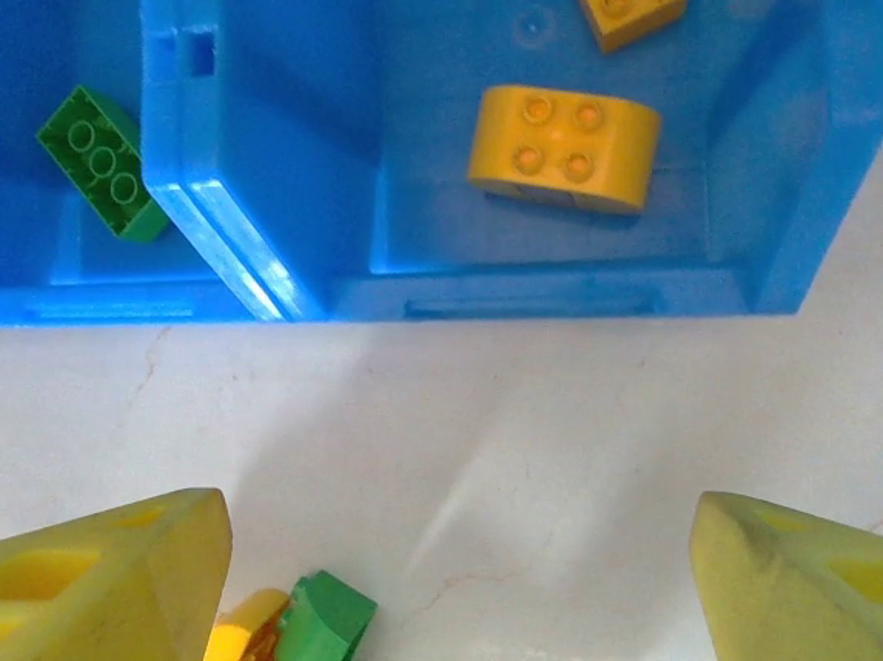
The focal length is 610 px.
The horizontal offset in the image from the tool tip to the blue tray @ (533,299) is 0.022 m to the right.
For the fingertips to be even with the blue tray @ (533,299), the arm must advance 0.096 m.
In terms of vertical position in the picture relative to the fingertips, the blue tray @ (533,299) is further up.
